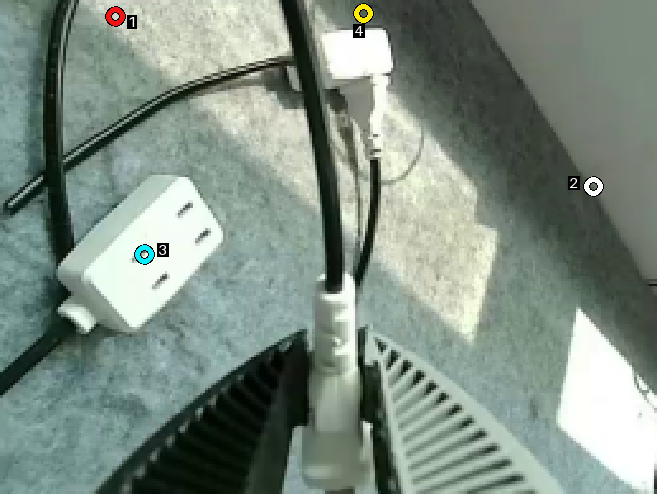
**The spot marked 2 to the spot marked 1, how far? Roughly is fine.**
457 millimeters

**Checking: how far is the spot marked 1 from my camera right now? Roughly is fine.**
219 millimeters

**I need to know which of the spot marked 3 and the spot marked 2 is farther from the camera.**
the spot marked 2

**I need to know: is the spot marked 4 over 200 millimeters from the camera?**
yes

